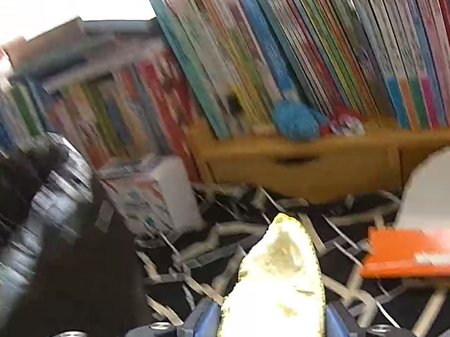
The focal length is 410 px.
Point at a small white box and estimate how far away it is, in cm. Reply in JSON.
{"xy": [152, 195], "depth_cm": 50.8}
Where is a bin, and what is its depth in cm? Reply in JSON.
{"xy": [0, 212], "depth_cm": 30.6}
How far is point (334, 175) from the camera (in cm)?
49.4
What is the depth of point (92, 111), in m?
0.540
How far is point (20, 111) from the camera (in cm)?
53.7
